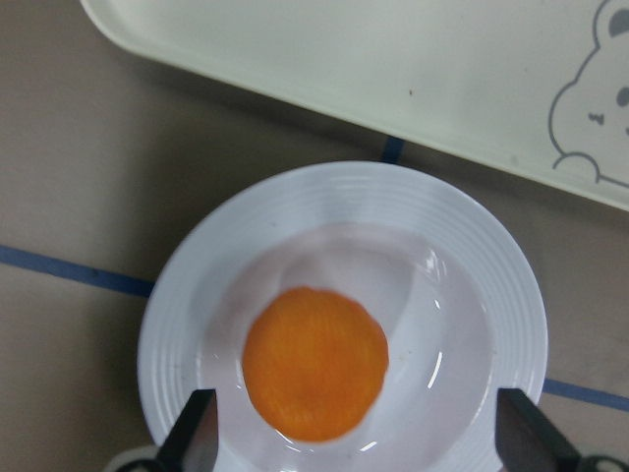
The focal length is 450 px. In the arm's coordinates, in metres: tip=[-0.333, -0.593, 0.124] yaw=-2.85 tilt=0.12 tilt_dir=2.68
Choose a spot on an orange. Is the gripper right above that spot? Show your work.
Orange: at (319, 403)
Going straight down, the gripper lands at: (320, 296)
Error right in the picture ≈ -0.006 m
Error up in the picture ≈ -0.039 m
Picture right, in the arm's axes = (cos(yaw), sin(yaw)) = (cos(-2.85), sin(-2.85)) = (-0.958, -0.287)
Picture up, in the arm's axes = (-sin(yaw), cos(yaw)) = (0.287, -0.958)
Move = error right × picture right + error up × picture up = -0.006 × (-0.958, -0.287) + (-0.039) × (0.287, -0.958) = (-0.005, 0.039) m
Goal = tip + move = (-0.333, -0.593) + (-0.005, 0.039) = (-0.338, -0.554) m
Length of the move = √((-0.005)² + 0.039²) = 0.039 m
Lined up (within 0.02 m)? 0.039 ≥ 0.02, so no
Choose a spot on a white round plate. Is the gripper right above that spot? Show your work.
White round plate: at (385, 235)
Going straight down, the gripper lands at: (320, 296)
Error right in the picture ≈ 0.035 m
Error up in the picture ≈ 0.040 m
Picture right, in the arm's axes = (cos(yaw), sin(yaw)) = (cos(-2.85), sin(-2.85)) = (-0.958, -0.287)
Picture up, in the arm's axes = (-sin(yaw), cos(yaw)) = (0.287, -0.958)
Move = error right × picture right + error up × picture up = 0.035 × (-0.958, -0.287) + 0.040 × (0.287, -0.958) = (-0.022, -0.048) m
Goal = tip + move = (-0.333, -0.593) + (-0.022, -0.048) = (-0.355, -0.641) m
Length of the move = √((-0.022)² + (-0.048)²) = 0.053 m
Lined up (within 0.02 m)? 0.053 ≥ 0.02, so no
